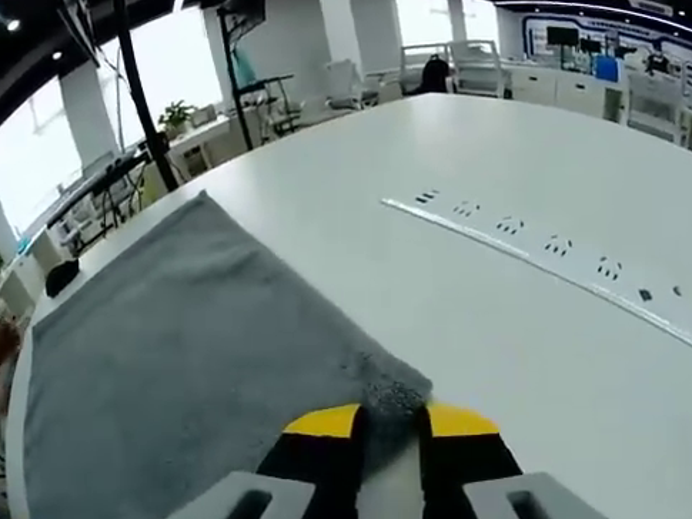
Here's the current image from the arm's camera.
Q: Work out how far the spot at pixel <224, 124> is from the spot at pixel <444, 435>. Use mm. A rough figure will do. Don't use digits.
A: two thousand one hundred seventy-two millimetres
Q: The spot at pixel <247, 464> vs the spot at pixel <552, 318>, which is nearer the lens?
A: the spot at pixel <247, 464>
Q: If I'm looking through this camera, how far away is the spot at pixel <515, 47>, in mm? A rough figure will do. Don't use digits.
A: four thousand five hundred fifty-six millimetres
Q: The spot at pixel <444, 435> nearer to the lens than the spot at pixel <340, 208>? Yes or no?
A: yes
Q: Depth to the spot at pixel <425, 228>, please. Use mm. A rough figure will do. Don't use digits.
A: two hundred twenty-three millimetres
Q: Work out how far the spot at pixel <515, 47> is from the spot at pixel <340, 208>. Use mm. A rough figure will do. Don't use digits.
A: seven thousand two hundred thirty millimetres
